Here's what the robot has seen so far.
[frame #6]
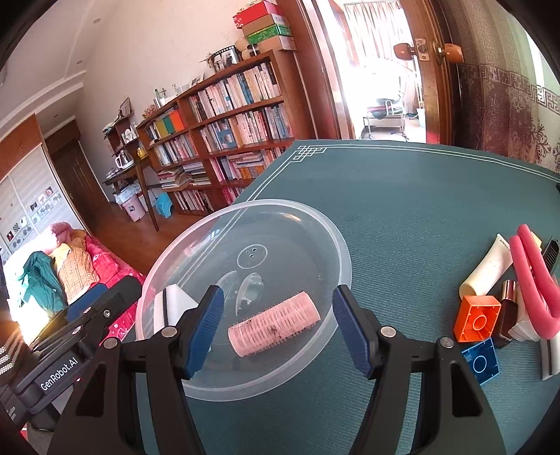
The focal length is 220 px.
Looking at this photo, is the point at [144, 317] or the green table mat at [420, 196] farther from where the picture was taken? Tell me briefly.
The more distant is the green table mat at [420, 196].
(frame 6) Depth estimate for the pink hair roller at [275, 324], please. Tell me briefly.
About 14.9 centimetres from the camera.
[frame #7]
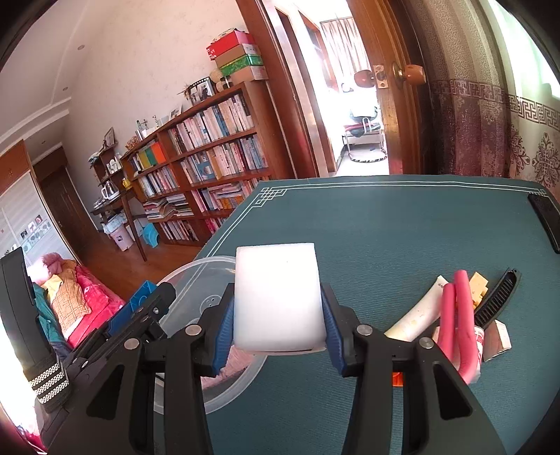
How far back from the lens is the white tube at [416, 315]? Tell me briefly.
15.5 centimetres, roughly.
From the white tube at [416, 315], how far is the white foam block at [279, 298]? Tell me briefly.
Best guess: 14.3 centimetres.
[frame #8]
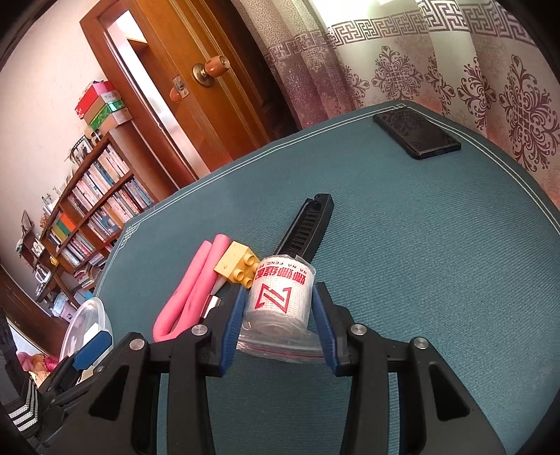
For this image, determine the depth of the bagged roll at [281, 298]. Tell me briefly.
Close to 10.6 centimetres.
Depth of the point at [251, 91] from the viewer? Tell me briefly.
Close to 58.1 centimetres.
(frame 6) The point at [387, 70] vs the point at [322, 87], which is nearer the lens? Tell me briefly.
The point at [322, 87] is the nearer one.
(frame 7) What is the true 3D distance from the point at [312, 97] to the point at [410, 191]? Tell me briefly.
It's about 186.2 centimetres.
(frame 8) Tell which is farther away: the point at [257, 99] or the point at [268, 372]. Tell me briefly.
The point at [257, 99] sits farther back.
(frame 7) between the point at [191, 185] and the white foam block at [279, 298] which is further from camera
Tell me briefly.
The point at [191, 185], it's more distant.
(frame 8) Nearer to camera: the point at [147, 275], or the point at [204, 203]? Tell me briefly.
The point at [147, 275], it seems.
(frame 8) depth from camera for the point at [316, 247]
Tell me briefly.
Roughly 17.9 centimetres.
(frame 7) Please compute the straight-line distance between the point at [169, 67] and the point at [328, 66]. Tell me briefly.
That's roughly 319.8 centimetres.
